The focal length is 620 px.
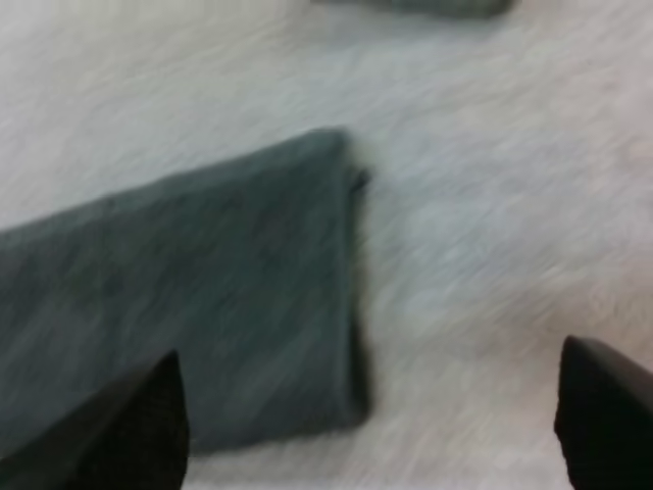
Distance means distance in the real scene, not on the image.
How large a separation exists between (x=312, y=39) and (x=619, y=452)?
0.916ft

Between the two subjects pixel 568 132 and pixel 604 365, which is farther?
pixel 568 132

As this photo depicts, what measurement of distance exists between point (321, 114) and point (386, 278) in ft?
0.30

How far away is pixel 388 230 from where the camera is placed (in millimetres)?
282

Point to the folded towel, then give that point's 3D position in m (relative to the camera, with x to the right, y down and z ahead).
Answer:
[195,307], at (-0.071, 0.027, 0.318)

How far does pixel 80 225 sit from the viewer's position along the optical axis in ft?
1.21

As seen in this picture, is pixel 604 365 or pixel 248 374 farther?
pixel 248 374

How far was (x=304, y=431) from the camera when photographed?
0.914 feet

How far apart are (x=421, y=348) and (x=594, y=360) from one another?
16.6 cm

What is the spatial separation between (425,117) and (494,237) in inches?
2.61

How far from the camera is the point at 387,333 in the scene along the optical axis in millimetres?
272

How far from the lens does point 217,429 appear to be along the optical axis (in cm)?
29.8

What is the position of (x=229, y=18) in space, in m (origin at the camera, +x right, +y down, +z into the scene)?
(-0.059, -0.133, 0.354)

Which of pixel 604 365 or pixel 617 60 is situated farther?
pixel 617 60

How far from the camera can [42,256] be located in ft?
1.23

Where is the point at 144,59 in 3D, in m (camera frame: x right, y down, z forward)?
(-0.114, -0.117, 0.376)

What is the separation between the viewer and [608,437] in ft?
0.30

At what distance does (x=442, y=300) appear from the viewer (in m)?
0.26
